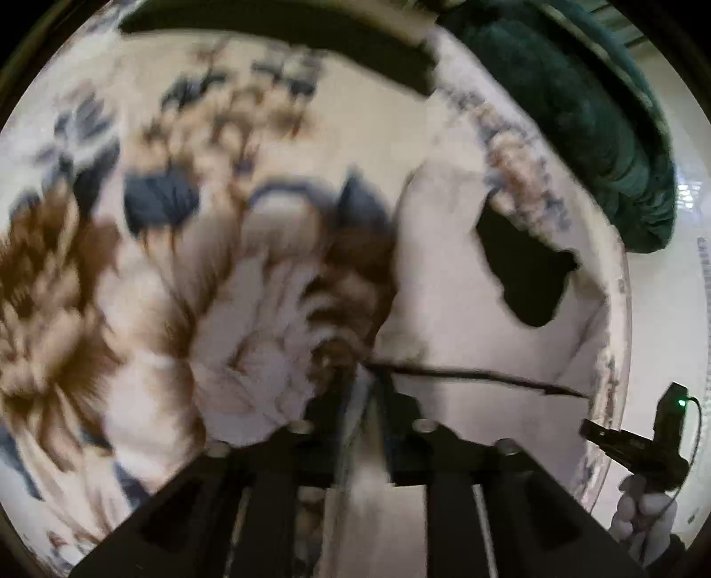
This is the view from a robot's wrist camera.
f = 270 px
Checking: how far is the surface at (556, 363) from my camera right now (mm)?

221

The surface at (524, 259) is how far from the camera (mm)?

208

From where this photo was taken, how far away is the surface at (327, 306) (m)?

0.135

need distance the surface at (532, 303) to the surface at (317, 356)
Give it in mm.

197

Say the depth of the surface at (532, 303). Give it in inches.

8.2

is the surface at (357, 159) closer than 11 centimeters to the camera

No.

